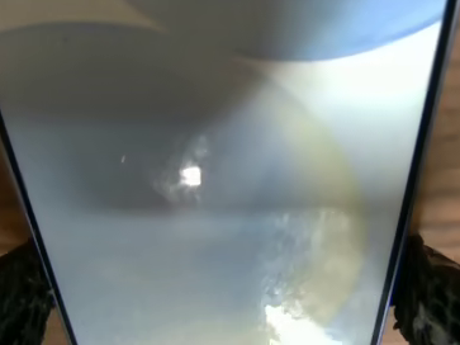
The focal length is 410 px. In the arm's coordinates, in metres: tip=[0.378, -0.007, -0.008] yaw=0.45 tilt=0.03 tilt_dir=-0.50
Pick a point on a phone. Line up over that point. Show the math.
Phone: at (207, 117)
Going straight down, the gripper lands at: (227, 263)
Offset right in the picture: about -0.003 m
Offset up in the picture: about 0.039 m
Picture right, in the arm's axes = (cos(yaw), sin(yaw)) = (cos(0.45), sin(0.45)) = (0.900, 0.435)
Picture up, in the arm's axes = (-sin(yaw), cos(yaw)) = (-0.435, 0.900)
Move = offset right * picture right + offset up * picture up = -0.003 * (0.900, 0.435) + 0.039 * (-0.435, 0.900) = (-0.020, 0.034) m
New position = tip + move = (0.378, -0.007) + (-0.020, 0.034) = (0.358, 0.027) m
Length of the move = sqrt((-0.020)^2 + 0.034^2) = 0.039 m
Already lined up (within 0.02 m)? 0.039 >= 0.02, so no
